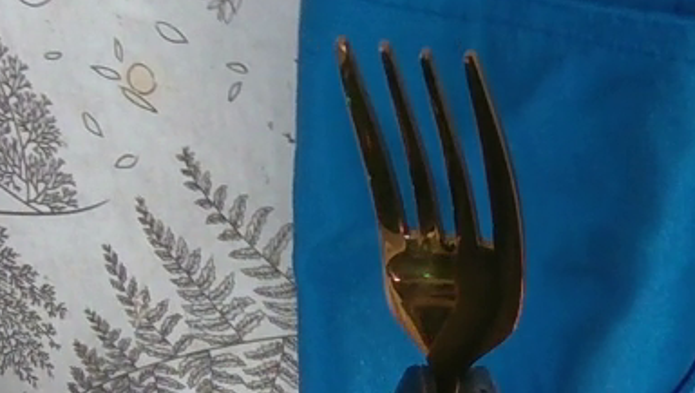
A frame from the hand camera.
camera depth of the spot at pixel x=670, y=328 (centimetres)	15.9
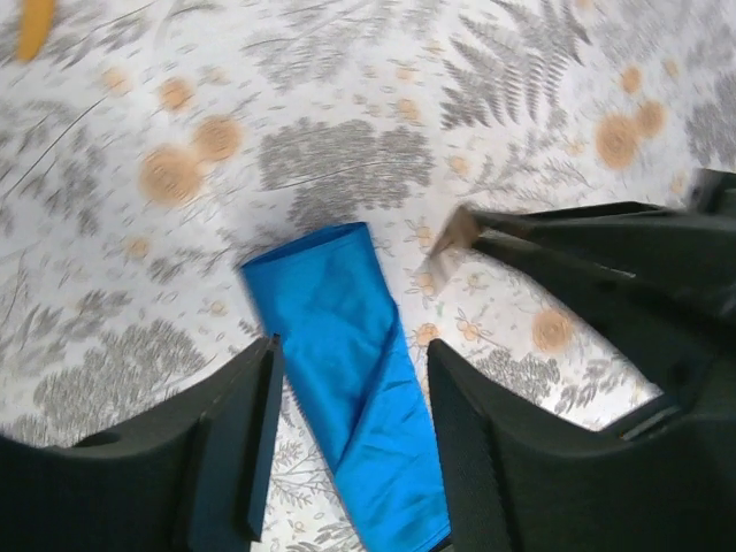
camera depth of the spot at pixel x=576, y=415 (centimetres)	43.9
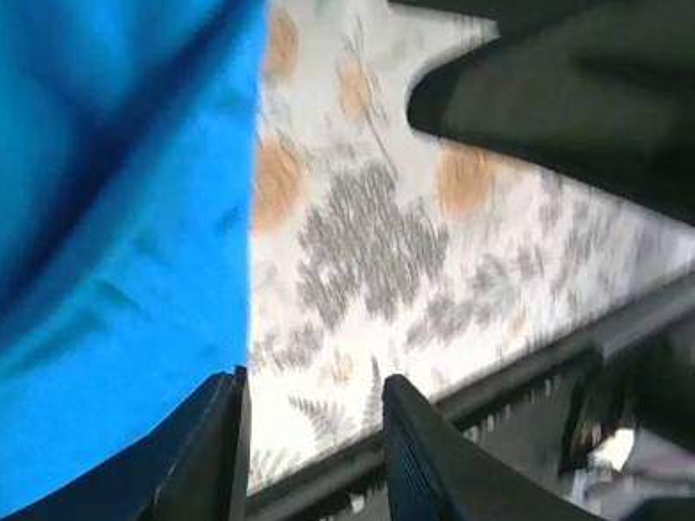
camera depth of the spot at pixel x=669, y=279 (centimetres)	53.3
